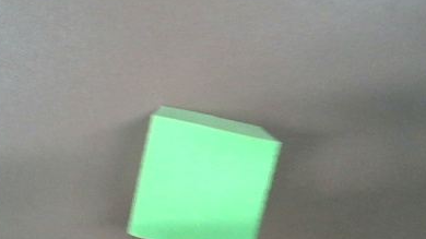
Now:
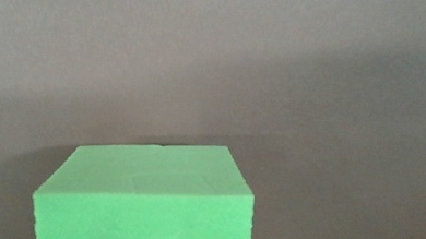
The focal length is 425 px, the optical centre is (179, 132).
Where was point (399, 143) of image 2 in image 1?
out of view
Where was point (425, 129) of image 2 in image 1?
out of view
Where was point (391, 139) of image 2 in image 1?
out of view
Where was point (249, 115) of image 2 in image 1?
out of view
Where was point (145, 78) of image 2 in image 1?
out of view
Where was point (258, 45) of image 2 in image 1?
out of view
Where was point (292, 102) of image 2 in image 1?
out of view
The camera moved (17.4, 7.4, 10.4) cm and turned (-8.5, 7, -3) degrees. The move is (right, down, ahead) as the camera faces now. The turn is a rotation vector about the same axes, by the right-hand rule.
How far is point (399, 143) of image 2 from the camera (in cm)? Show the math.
In image 1: out of view, so can't triangulate
Depth: about 21.2 cm
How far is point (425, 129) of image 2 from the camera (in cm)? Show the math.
In image 1: out of view, so can't triangulate
Depth: about 21.1 cm
